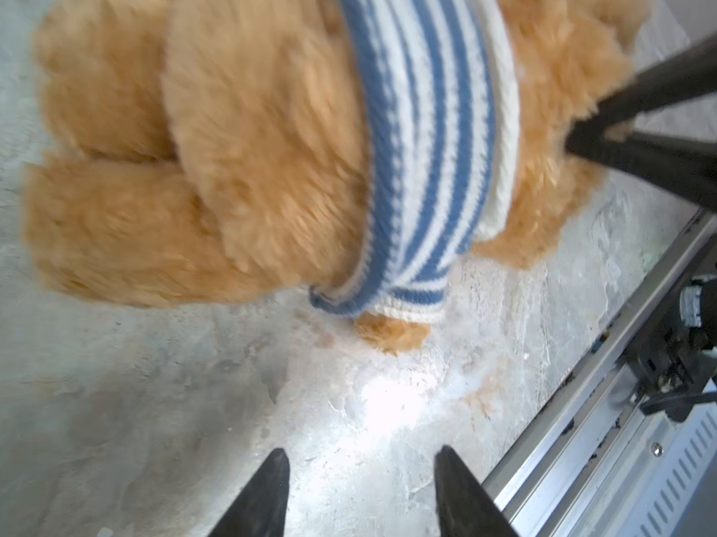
Q1. If I'm looking through this camera, how far away is the spot at pixel x=178, y=451?
A1. About 161 mm

Q2. Distance of the spot at pixel x=129, y=258 relative to the spot at pixel x=416, y=257?
A2. About 95 mm

Q3. Say whether the spot at pixel x=129, y=258 is located less than 200 mm from the camera that shot this.
A3. Yes

Q4. I'm checking: the spot at pixel x=226, y=213 further than 170 mm from the camera?
A4. No

Q5. Camera distance of the spot at pixel x=481, y=213?
A5. About 113 mm

Q6. How far from the camera would you say the spot at pixel x=61, y=477 is?
A6. About 146 mm

Q7. Range to the spot at pixel x=416, y=257?
A7. About 100 mm

Q8. So how far away from us is the spot at pixel x=206, y=32 in this picture?
A8. About 82 mm

